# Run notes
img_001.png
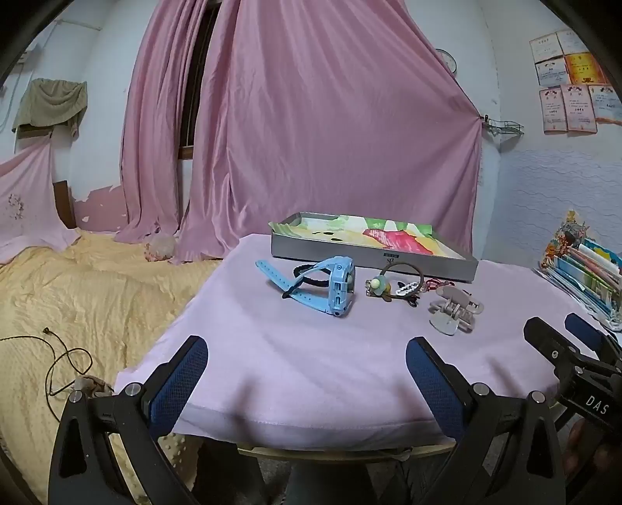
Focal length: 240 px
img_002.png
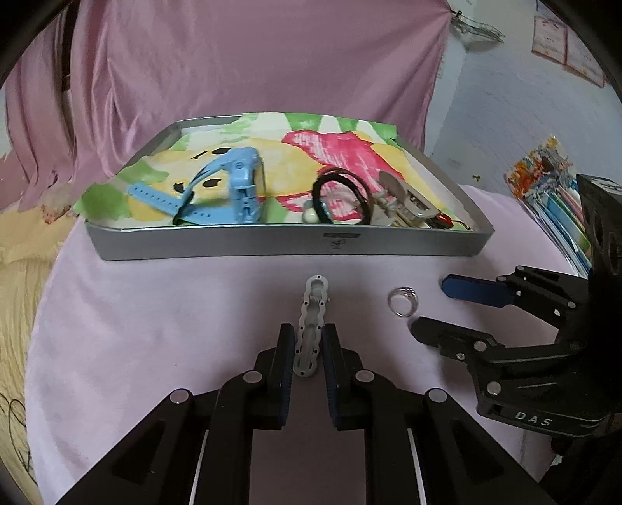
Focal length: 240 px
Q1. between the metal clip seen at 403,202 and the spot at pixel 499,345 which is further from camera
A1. the metal clip seen at 403,202

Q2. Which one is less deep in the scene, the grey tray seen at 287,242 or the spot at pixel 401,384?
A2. the spot at pixel 401,384

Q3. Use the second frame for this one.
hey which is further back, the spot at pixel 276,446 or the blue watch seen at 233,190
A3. the blue watch seen at 233,190

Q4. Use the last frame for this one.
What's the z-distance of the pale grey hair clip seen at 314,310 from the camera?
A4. about 135 mm

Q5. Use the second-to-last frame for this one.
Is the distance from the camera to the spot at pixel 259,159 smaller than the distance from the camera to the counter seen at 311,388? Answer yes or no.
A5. no

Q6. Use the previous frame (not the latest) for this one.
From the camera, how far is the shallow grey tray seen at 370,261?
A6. about 342 mm

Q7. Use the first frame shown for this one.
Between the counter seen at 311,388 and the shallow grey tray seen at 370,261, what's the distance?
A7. about 232 mm

